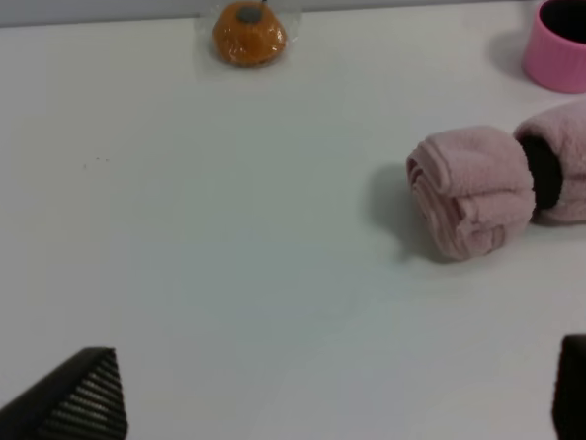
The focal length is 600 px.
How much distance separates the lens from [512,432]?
367 mm

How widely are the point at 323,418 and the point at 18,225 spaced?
0.279 meters

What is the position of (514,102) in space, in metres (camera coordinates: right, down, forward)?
(0.204, -0.108, 0.553)

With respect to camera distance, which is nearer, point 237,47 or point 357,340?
point 357,340

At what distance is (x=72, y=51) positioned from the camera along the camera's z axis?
23.99 inches

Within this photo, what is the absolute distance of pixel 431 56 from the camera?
59.6cm

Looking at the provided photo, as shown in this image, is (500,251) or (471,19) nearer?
(500,251)

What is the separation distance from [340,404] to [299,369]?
0.115ft

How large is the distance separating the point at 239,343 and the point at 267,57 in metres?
0.294

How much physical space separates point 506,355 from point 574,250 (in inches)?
4.37

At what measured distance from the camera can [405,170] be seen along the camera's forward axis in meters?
0.504

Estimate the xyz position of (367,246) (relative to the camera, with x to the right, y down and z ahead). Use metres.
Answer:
(0.057, 0.020, 0.455)

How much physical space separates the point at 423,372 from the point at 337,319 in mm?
67

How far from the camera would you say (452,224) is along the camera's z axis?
415mm

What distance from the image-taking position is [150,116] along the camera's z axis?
0.549 meters

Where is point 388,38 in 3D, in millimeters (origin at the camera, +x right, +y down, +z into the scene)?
(98, -185, 616)

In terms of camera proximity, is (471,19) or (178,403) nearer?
(178,403)

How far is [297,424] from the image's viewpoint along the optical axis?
37.2 centimetres

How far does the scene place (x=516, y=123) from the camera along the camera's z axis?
1.756ft

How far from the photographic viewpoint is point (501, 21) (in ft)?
2.079

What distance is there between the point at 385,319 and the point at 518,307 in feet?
0.310
